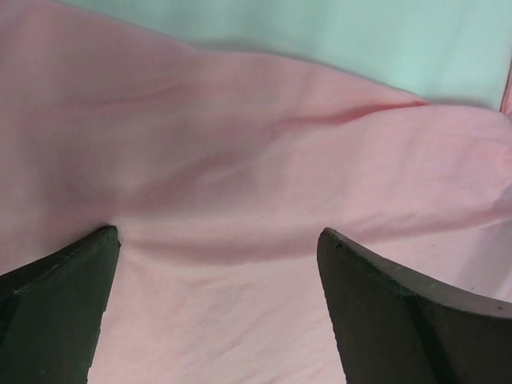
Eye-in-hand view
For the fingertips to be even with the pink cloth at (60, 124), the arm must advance 0.7 inches.
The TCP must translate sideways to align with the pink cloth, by 2.2 inches left.
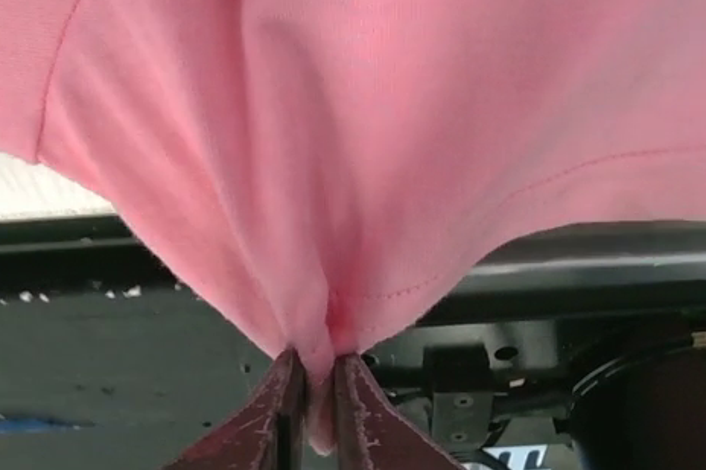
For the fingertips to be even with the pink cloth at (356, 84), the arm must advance 1.2 inches.
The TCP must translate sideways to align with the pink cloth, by 0.3 inches right.
